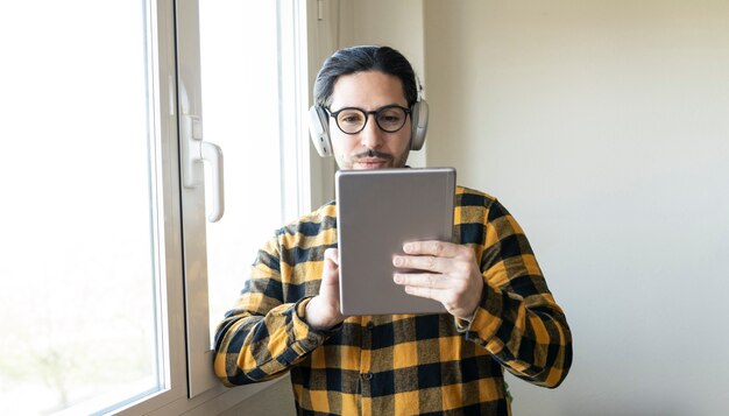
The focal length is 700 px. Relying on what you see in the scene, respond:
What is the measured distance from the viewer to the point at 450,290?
0.95 metres

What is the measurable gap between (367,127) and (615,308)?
121cm

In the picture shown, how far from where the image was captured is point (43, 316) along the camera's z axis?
3.16 ft

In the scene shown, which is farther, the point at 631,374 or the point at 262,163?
the point at 631,374

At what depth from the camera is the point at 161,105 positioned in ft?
3.94

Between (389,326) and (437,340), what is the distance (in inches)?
3.4

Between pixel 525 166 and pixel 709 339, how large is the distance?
718 millimetres

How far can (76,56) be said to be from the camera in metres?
1.04

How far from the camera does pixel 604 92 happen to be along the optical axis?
6.79 feet

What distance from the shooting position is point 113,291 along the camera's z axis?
3.67 feet

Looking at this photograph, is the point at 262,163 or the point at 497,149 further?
the point at 497,149

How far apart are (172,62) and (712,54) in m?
1.51

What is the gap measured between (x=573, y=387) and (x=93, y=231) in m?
1.57

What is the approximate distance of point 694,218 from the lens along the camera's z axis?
200cm

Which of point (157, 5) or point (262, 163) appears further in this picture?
point (262, 163)

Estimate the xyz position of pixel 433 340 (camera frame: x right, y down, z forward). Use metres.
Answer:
(0.12, 0.23, 1.21)

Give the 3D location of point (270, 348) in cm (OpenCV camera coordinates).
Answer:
(-16, 24, 118)

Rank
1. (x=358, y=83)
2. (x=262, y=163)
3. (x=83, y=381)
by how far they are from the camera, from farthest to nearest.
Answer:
(x=262, y=163), (x=358, y=83), (x=83, y=381)

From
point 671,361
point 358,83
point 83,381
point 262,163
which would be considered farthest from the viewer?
point 671,361

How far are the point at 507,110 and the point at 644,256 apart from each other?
0.60 meters

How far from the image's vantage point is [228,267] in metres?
1.52

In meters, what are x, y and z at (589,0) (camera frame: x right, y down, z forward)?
(0.67, -0.62, 2.09)

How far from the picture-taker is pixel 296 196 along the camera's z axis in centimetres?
187
